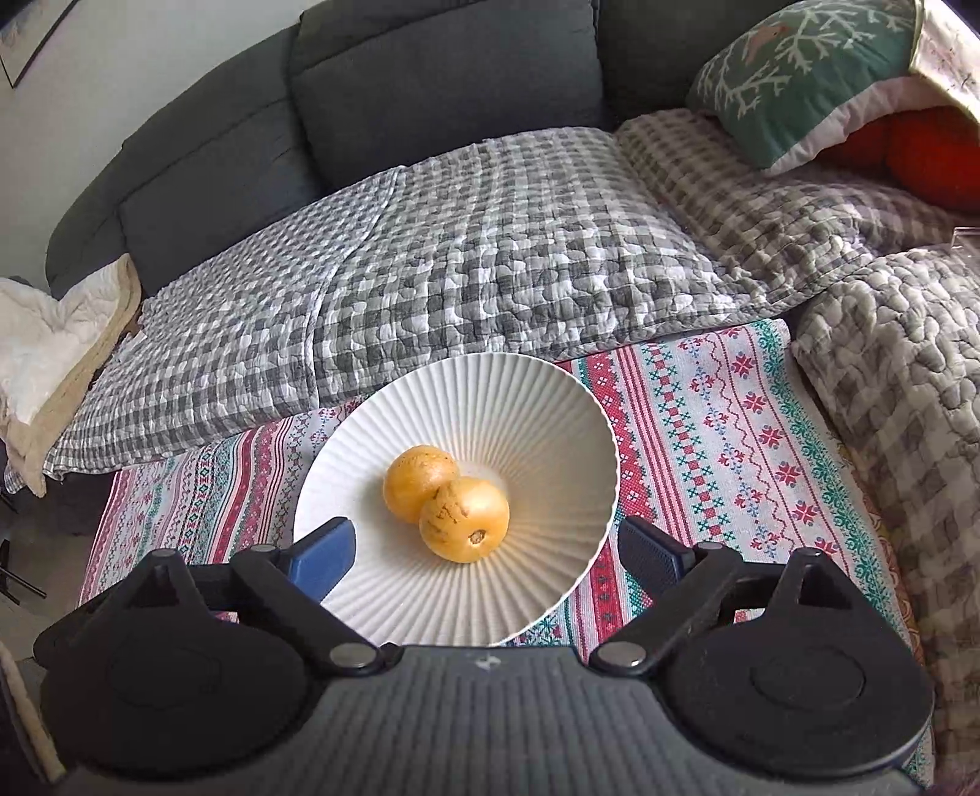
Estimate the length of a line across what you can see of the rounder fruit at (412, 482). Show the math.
True span ≈ 5.0 cm
Endpoints: (388, 509), (442, 451)
Span in pixels = √((442 - 388)² + (509 - 451)²) = 79 px
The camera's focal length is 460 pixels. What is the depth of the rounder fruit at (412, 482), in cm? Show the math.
Depth = focal length · true span / span in pixels = 460 · 5.0 / 79 = 29.1 cm
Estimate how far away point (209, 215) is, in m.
0.796
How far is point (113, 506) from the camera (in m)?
0.468
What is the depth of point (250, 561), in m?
0.083
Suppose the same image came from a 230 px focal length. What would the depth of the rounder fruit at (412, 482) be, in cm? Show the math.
Depth = focal length · true span / span in pixels = 230 · 5.0 / 79 = 14.6 cm
